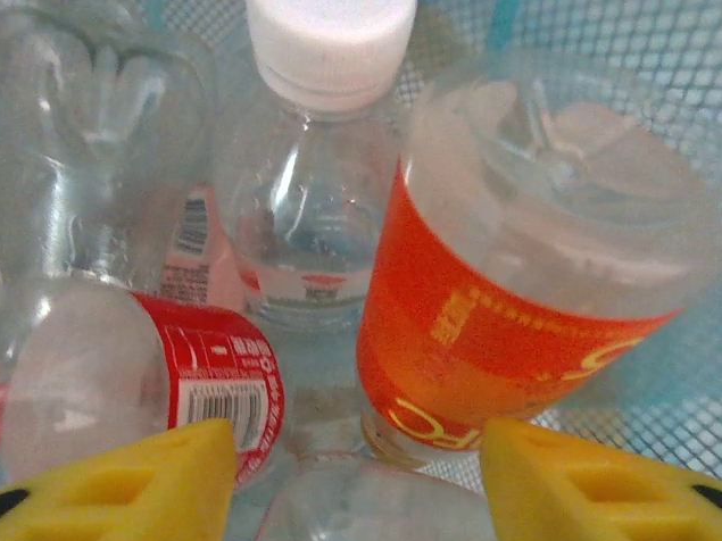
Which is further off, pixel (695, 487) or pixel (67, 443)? pixel (67, 443)
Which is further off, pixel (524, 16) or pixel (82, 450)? pixel (524, 16)
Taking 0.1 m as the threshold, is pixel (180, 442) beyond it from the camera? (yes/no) no
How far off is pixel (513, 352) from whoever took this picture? approximately 0.086 m
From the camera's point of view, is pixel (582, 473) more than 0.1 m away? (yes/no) no
